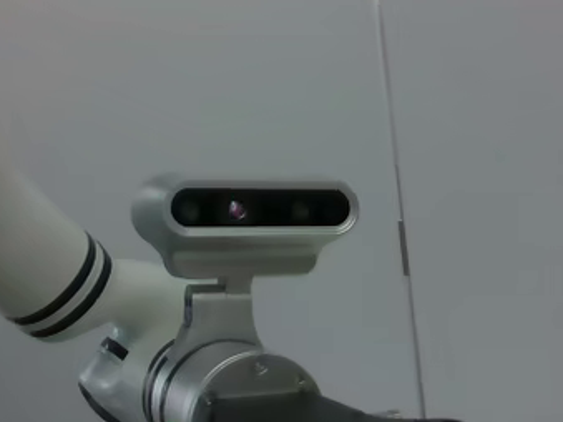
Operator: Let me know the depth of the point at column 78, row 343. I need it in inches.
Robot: 31.5
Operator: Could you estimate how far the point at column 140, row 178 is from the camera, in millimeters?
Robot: 810
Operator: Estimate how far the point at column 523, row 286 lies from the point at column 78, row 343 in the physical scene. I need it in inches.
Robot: 14.2
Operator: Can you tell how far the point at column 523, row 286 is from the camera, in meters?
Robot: 0.814
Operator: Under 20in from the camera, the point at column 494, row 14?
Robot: no
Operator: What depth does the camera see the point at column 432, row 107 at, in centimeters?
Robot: 81.1
